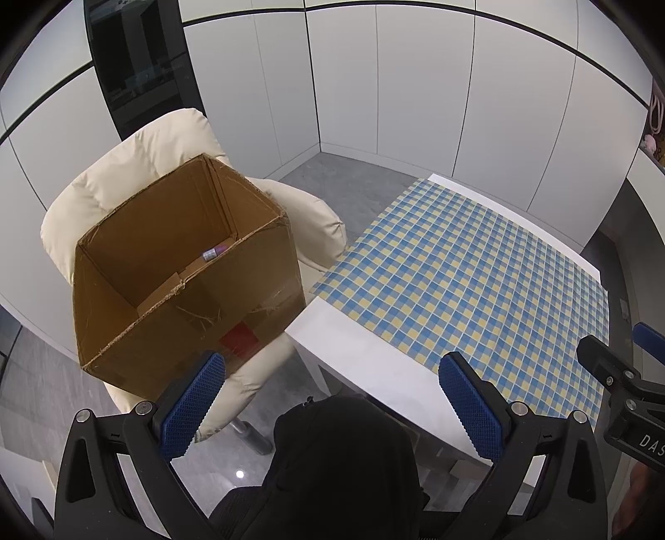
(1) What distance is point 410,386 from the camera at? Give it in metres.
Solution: 0.309m
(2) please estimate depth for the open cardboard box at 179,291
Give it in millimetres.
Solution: 211mm
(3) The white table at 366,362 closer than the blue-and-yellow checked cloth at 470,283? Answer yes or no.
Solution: Yes
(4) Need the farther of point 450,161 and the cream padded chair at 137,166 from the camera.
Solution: Point 450,161
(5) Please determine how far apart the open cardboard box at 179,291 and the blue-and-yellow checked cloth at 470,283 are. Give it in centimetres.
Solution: 42.6cm
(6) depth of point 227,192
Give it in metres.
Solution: 0.418m
